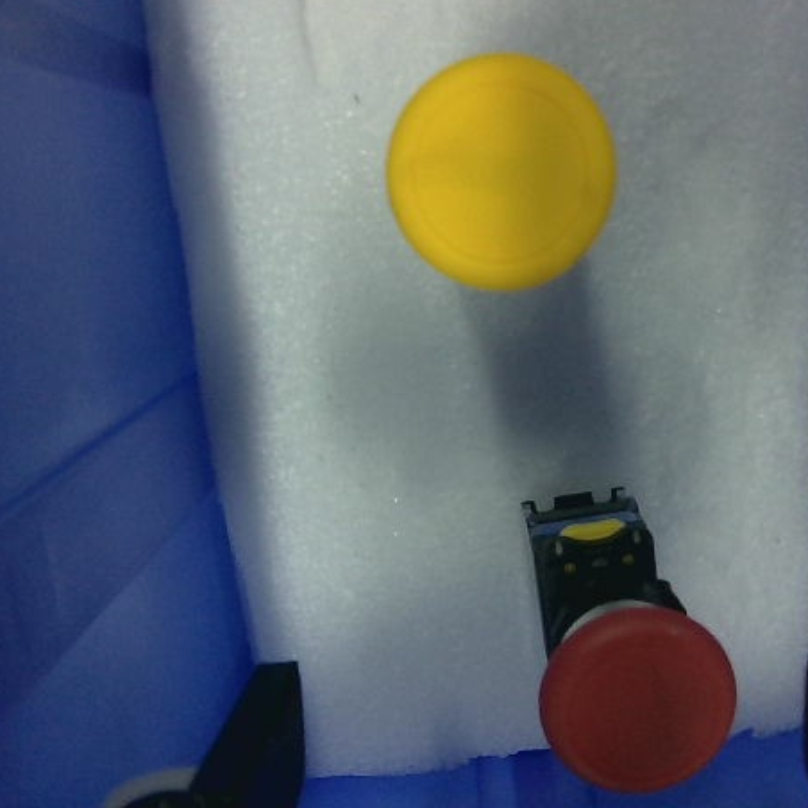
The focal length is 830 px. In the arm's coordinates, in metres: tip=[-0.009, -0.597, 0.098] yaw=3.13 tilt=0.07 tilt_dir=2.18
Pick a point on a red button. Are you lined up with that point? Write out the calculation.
Red button: at (639, 687)
Spot straight below the gripper: (546, 679)
Offset right in the picture ≈ 0.017 m
Offset up in the picture ≈ 0.000 m
Picture right, in the arm's axes = (cos(yaw), sin(yaw)) = (cos(3.13), sin(3.13)) = (-1.000, 0.012)
Picture up, in the arm's axes = (-sin(yaw), cos(yaw)) = (-0.012, -1.000)
Move = offset right * picture right + offset up * picture up = 0.017 * (-1.000, 0.012) + 0.000 * (-0.012, -1.000) = (-0.017, 0.000) m
Target = tip + move = (-0.009, -0.597) + (-0.017, 0.000) = (-0.026, -0.597) m
Distance to move = sqrt((-0.017)^2 + 0.000^2) = 0.017 m
Lined up (within 0.02 m)? 0.017 < 0.02, so yes
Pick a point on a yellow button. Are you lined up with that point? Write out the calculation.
Yellow button: at (503, 159)
Spot straight below the gripper: (546, 679)
Offset right in the picture ≈ -0.007 m
Offset up in the picture ≈ 0.097 m
Picture right, in the arm's axes = (cos(yaw), sin(yaw)) = (cos(3.13), sin(3.13)) = (-1.000, 0.012)
Picture up, in the arm's axes = (-sin(yaw), cos(yaw)) = (-0.012, -1.000)
Move = offset right * picture right + offset up * picture up = -0.007 * (-1.000, 0.012) + 0.097 * (-0.012, -1.000) = (0.006, -0.097) m
Target = tip + move = (-0.009, -0.597) + (0.006, -0.097) = (-0.003, -0.694) m
Distance to move = sqrt(0.006^2 + (-0.097)^2) = 0.097 m
Lined up (within 0.02 m)? 0.097 >= 0.02, so no
